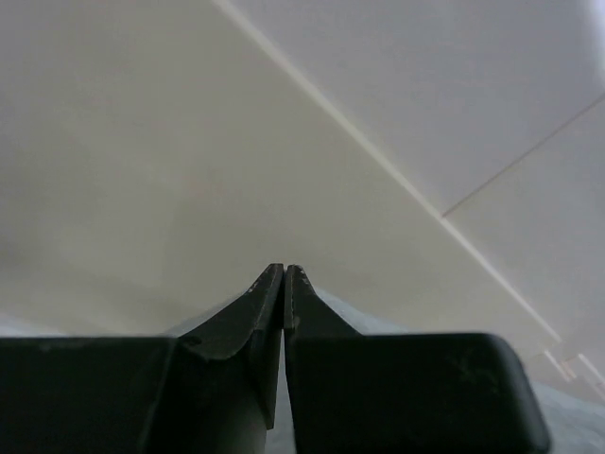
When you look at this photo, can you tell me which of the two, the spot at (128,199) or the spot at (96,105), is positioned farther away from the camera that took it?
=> the spot at (128,199)
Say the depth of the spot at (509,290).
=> 668 mm
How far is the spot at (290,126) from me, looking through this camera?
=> 418 mm
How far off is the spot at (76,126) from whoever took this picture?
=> 384 mm
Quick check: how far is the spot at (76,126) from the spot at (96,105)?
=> 34 mm
